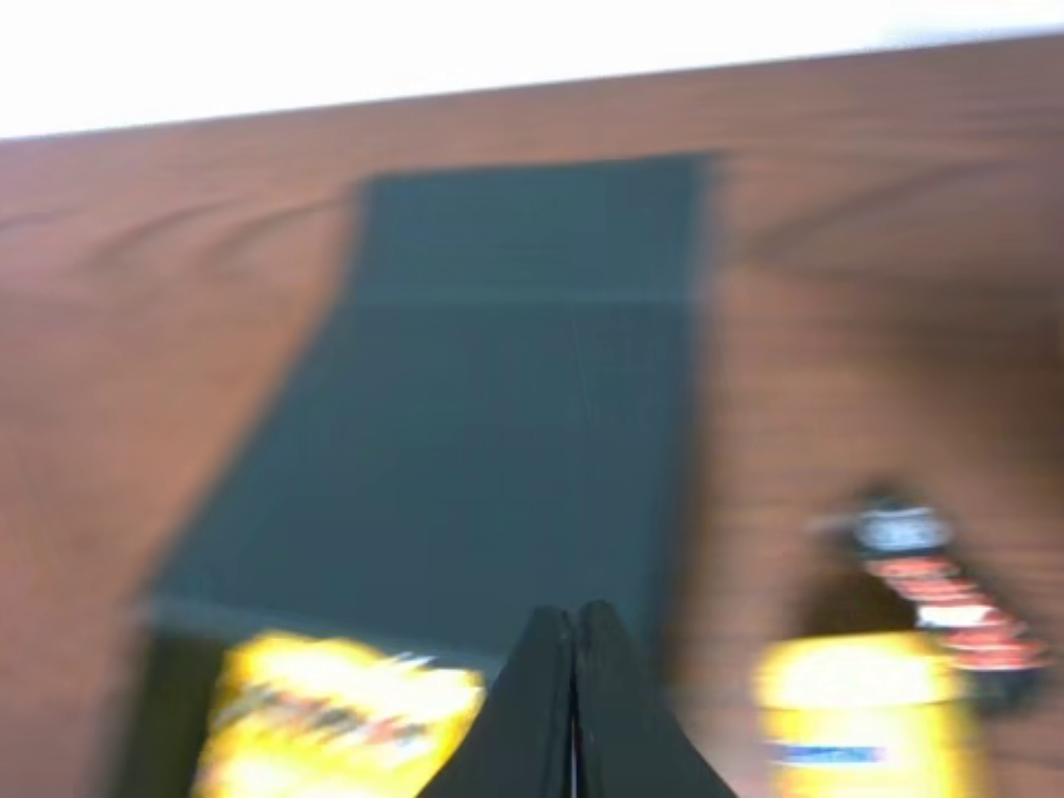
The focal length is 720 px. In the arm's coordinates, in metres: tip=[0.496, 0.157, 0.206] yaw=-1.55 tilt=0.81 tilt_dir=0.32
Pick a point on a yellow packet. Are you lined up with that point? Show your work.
Yellow packet: pixel (340, 721)
Going straight down, the gripper lands at: (720, 650)
Offset right in the picture ~ -0.156 m
Offset up in the picture ~ -0.030 m
Picture right, in the arm's axes = (cos(yaw), sin(yaw)) = (cos(-1.55), sin(-1.55)) = (0.021, -1.000)
Picture up, in the arm's axes = (-sin(yaw), cos(yaw)) = (1.000, 0.021)
Move = offset right * picture right + offset up * picture up = -0.156 * (0.021, -1.000) + (-0.030) * (1.000, 0.021) = (-0.033, 0.155) m
Goal = tip + move = (0.496, 0.157) + (-0.033, 0.155) = (0.463, 0.312) m
Length of the move = sqrt((-0.033)**2 + 0.155**2) = 0.158 m
Lined up (within 0.02 m)? 0.158 >= 0.02, so no
